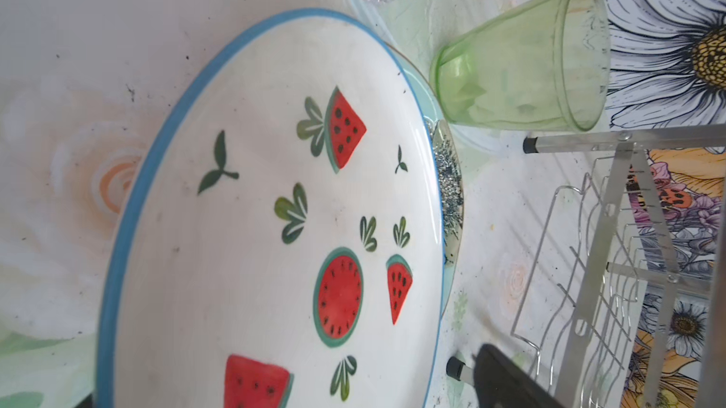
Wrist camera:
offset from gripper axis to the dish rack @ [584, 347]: 19.6 cm right and 11.9 cm down
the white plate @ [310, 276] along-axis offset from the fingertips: 4.2 cm
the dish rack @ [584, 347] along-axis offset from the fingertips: 9.6 cm
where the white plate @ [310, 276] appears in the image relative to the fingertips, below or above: above
